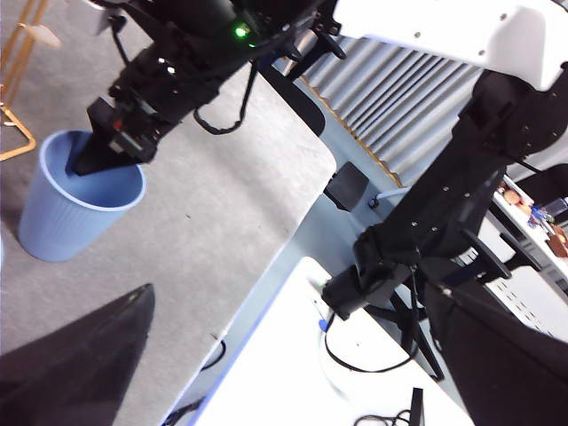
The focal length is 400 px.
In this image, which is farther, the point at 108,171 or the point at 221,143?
the point at 221,143

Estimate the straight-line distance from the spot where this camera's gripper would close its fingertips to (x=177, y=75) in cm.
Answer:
22.8

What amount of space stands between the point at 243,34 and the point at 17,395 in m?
0.261

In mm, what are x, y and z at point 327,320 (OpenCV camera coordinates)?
(53, 157, 590)

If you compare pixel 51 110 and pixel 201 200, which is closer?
pixel 51 110

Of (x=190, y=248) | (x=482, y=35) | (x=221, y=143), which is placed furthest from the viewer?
(x=221, y=143)

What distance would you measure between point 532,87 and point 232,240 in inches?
15.14

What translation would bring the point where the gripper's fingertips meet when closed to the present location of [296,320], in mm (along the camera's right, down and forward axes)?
(9, 120, 417)

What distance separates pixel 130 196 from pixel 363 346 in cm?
42.0

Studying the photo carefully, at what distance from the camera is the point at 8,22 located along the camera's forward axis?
0.509 metres

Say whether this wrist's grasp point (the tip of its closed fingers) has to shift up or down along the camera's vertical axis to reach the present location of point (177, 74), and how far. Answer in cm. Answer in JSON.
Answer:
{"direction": "up", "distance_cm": 13.0}

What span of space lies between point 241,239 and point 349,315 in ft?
0.652

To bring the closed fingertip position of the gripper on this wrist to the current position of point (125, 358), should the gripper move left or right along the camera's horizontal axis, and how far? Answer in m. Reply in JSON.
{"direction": "left", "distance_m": 0.045}

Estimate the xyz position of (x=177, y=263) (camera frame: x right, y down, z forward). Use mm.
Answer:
(-132, 58, 469)

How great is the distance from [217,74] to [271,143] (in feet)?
1.581

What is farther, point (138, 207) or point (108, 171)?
point (138, 207)

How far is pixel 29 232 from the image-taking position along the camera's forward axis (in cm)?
34.9

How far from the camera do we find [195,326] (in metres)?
0.438

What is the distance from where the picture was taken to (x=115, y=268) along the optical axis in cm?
41.5

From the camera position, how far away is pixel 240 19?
276mm

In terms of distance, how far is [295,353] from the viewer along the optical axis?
1.690 ft

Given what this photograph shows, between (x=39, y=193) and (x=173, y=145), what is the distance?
283 millimetres

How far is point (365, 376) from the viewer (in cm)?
57.7

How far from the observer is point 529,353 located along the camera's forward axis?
0.280ft

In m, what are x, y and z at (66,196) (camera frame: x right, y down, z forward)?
(-0.168, -0.013, 0.304)

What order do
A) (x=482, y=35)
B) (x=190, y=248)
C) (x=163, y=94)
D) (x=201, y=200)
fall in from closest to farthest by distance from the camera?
(x=163, y=94) → (x=482, y=35) → (x=190, y=248) → (x=201, y=200)

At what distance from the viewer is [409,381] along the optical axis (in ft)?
2.107
